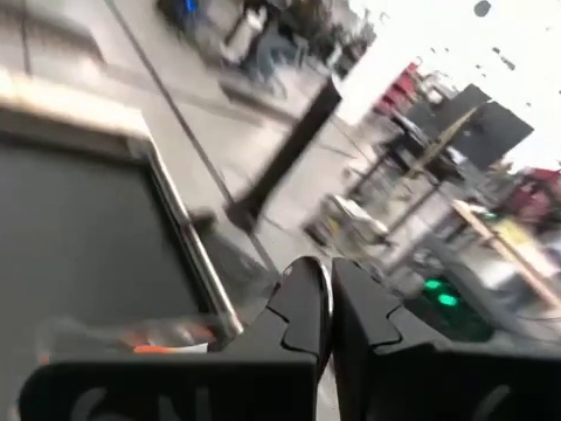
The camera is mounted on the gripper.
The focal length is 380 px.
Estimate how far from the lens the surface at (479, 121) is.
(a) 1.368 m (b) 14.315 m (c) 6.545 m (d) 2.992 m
d
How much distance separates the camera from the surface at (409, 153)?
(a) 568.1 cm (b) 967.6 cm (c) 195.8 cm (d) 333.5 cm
d
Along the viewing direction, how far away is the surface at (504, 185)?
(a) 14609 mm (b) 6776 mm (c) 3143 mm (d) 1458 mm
c
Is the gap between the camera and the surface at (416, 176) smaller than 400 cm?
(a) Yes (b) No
a
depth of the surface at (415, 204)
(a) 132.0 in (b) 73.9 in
a
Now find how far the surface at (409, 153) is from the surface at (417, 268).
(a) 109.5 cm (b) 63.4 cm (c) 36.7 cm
a
